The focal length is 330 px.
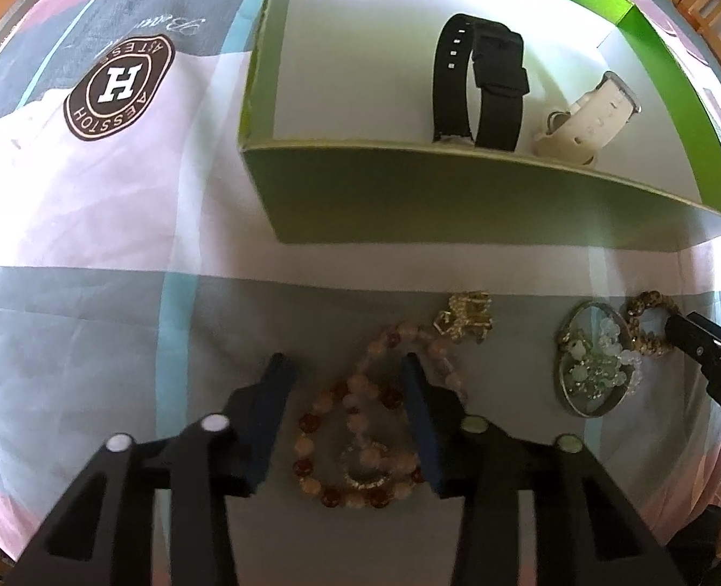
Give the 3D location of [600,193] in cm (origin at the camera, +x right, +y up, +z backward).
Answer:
(7.6, 3.0, -8.1)

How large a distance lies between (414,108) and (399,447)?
15.8 centimetres

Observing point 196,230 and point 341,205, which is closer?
point 341,205

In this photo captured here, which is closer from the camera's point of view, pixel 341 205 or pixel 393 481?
pixel 341 205

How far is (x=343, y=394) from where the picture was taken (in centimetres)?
12.6

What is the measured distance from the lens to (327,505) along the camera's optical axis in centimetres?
11.7

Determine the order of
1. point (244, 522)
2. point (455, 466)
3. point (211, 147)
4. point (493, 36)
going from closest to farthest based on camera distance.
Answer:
point (455, 466) < point (493, 36) < point (244, 522) < point (211, 147)

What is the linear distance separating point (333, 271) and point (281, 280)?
0.021 meters

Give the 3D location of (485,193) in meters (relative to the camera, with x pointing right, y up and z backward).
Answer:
(0.036, 0.028, -0.087)

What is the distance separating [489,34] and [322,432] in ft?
0.545

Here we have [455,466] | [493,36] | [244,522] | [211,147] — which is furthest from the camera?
[211,147]

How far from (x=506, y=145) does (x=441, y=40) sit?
0.064m

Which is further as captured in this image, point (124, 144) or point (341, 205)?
point (124, 144)

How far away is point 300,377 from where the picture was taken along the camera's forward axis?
125 millimetres

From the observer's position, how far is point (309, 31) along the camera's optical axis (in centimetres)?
14.8

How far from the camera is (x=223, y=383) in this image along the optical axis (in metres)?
0.121

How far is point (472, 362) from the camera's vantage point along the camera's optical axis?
13.5 centimetres

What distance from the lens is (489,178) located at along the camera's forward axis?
77 millimetres

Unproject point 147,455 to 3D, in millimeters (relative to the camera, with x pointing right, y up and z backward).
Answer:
(-55, -43, -66)

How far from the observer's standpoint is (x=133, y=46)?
133 mm

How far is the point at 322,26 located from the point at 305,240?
0.140 m

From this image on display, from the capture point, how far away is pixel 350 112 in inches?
5.59

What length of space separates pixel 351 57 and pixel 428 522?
0.236m
